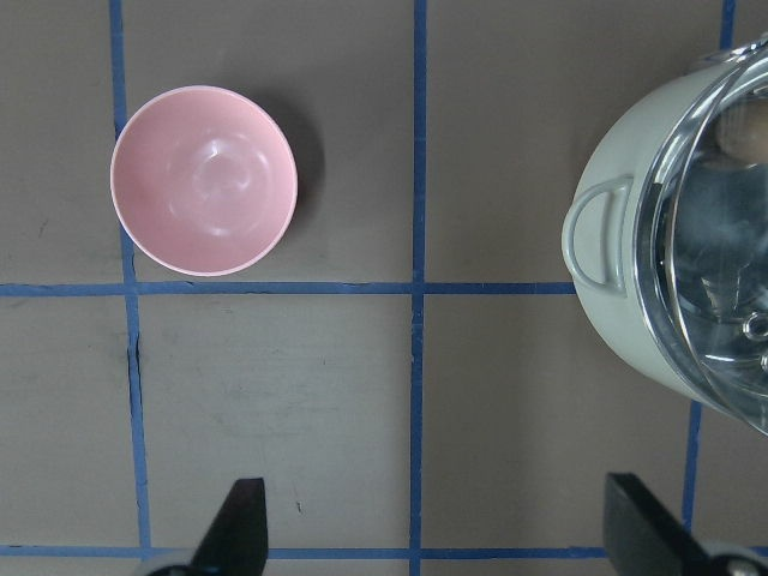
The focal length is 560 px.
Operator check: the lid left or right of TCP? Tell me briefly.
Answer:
Right, judging by the image.
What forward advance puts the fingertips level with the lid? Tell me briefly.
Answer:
That'd be 0.263 meters.
